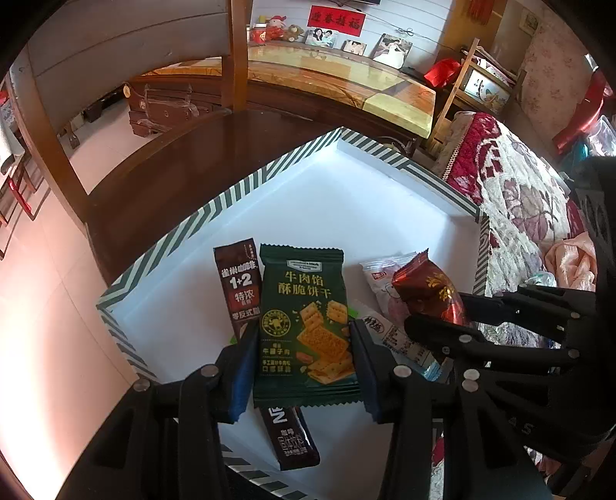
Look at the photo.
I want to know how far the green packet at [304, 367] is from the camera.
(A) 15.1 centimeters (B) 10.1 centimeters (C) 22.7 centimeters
B
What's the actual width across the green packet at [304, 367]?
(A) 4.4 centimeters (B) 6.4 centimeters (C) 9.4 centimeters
A
